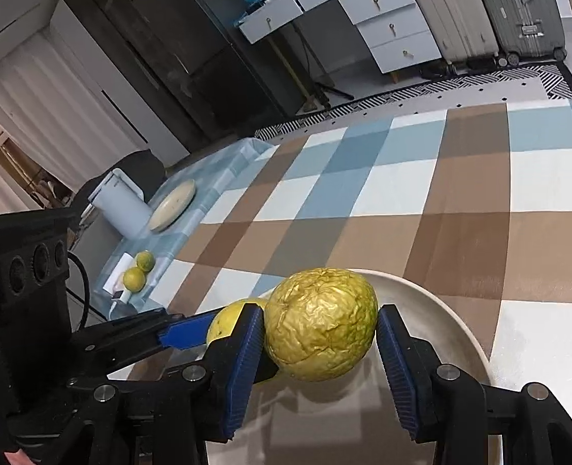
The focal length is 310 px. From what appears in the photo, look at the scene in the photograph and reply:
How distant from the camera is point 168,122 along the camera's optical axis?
2.698 metres

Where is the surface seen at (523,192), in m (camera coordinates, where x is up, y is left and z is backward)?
(0.028, -0.159, -0.164)

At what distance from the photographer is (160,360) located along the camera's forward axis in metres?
0.284

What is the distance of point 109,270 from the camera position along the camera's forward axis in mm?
992

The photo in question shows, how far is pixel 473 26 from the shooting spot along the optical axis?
99.1 centimetres

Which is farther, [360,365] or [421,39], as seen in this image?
[421,39]

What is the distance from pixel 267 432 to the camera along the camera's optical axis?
0.162m

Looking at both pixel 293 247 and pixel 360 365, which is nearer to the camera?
pixel 360 365

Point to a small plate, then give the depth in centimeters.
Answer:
(173, 203), 87.1 centimeters

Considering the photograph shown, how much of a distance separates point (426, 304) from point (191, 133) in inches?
113.50

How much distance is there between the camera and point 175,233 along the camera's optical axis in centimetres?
75.3

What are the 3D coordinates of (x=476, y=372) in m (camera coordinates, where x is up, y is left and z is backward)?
(-0.058, -0.077, -0.101)

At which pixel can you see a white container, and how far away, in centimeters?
[122, 203], 97.7 centimeters

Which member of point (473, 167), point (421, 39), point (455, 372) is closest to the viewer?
point (455, 372)

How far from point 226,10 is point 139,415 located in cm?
213.3

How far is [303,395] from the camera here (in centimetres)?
16.7

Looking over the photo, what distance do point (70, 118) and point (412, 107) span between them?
3285mm

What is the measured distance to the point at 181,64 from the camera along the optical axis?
199.5 centimetres

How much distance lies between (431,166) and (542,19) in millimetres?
1392
